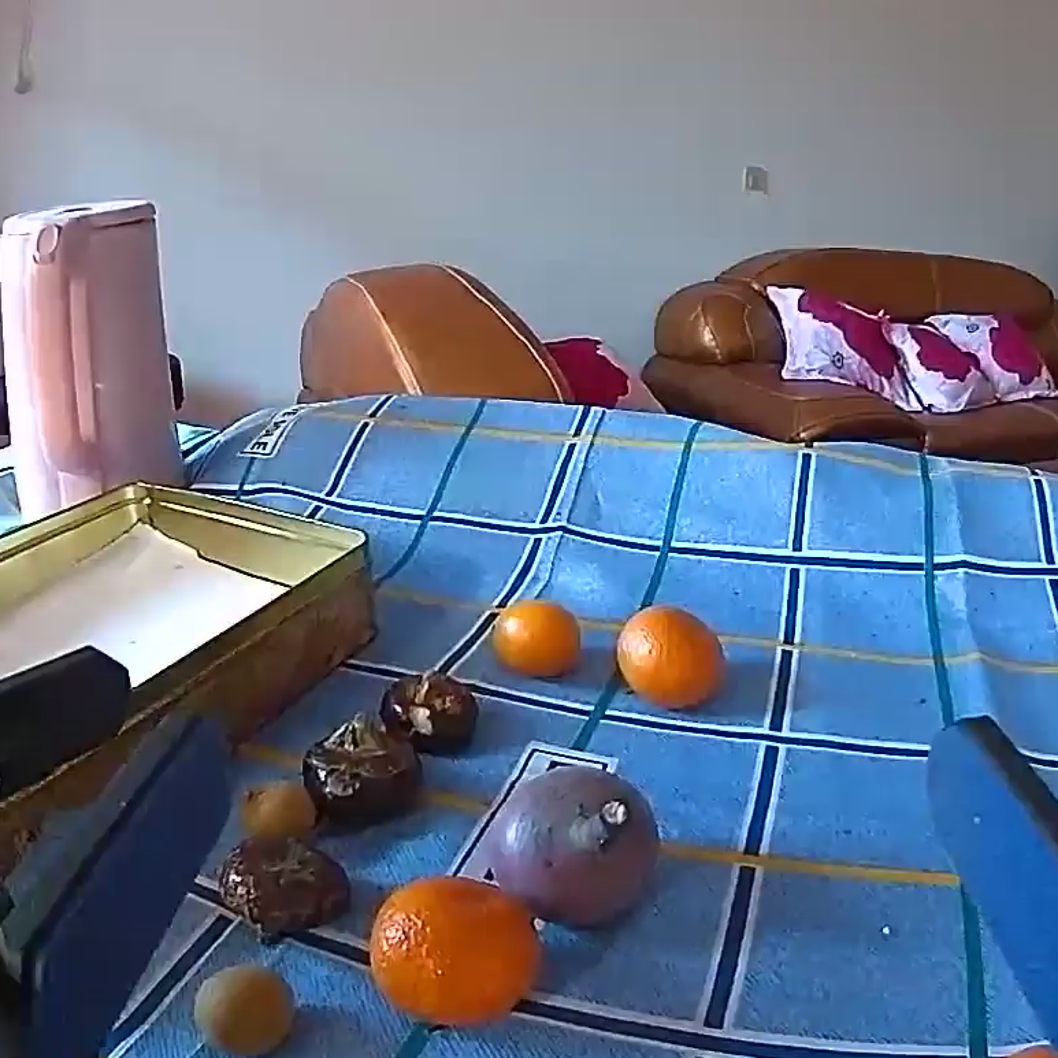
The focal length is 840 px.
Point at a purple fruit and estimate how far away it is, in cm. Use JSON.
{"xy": [578, 831], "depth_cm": 22.4}
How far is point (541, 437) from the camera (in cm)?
56.5
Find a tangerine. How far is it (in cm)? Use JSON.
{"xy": [669, 652], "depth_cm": 35.0}
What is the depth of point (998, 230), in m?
3.38
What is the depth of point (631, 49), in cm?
261.2
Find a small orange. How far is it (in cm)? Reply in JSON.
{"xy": [456, 949], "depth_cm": 19.1}
